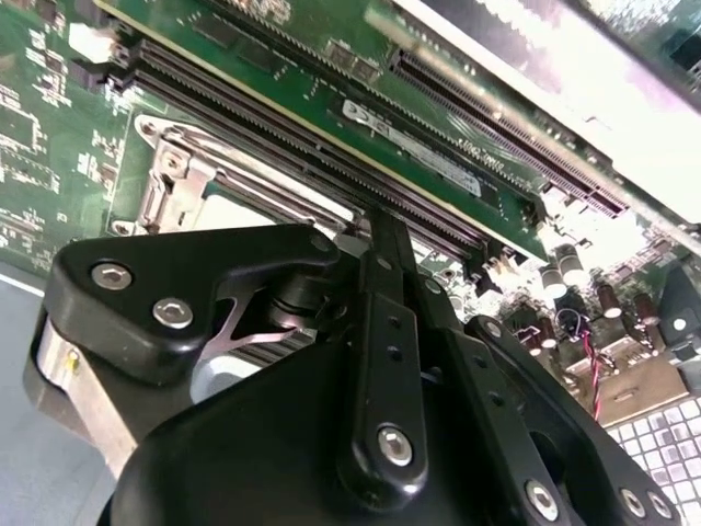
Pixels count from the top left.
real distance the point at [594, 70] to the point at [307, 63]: 8.6cm.
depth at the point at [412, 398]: 7.3cm.
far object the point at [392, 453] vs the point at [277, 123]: The point at [277, 123].
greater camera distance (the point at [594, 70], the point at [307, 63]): The point at [307, 63].
